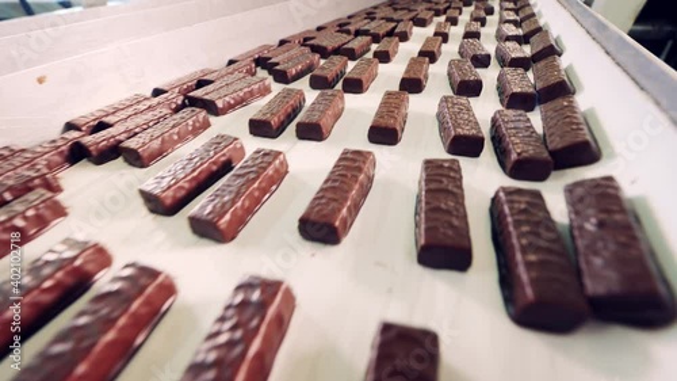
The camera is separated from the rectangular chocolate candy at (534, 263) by 5 inches.
